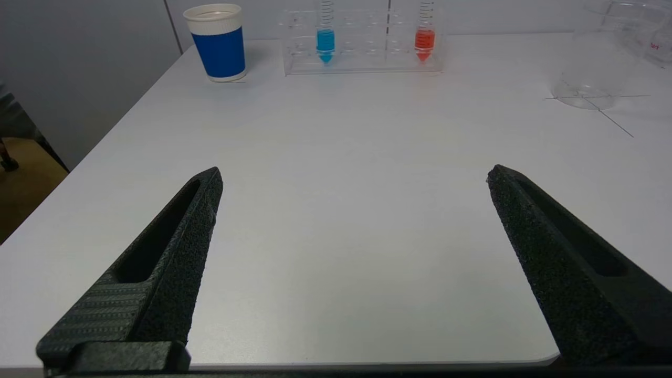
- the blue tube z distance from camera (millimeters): 506
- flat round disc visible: no
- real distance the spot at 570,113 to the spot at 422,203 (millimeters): 258
